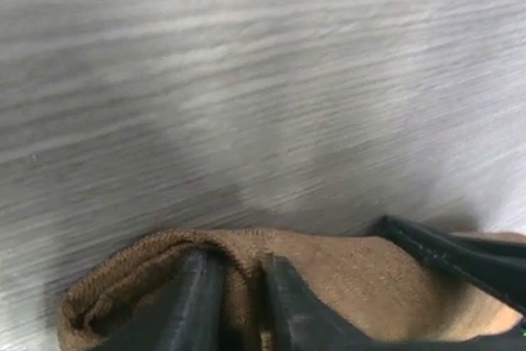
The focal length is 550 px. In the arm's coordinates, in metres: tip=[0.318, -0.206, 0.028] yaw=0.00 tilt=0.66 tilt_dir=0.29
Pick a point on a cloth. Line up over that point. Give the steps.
Cloth: pixel (398, 301)
Going straight down, the gripper lands at: (240, 260)
Offset right in the image ≈ 0.055 m
Offset up in the image ≈ -0.041 m
Image right, in the arm's axes = (cos(yaw), sin(yaw)) = (cos(0.00), sin(0.00)) = (1.000, 0.000)
Image up, in the arm's axes = (-sin(yaw), cos(yaw)) = (0.000, 1.000)
Move = offset right · image right + offset up · image up = 0.055 · (1.000, 0.000) + (-0.041) · (0.000, 1.000) = (0.055, -0.041) m
Target = tip + move = (0.318, -0.206) + (0.055, -0.041) = (0.373, -0.247) m
Distance to move = √(0.055² + (-0.041)²) = 0.069 m
Lined up already (within 0.02 m)? 0.069 ≥ 0.02, so no
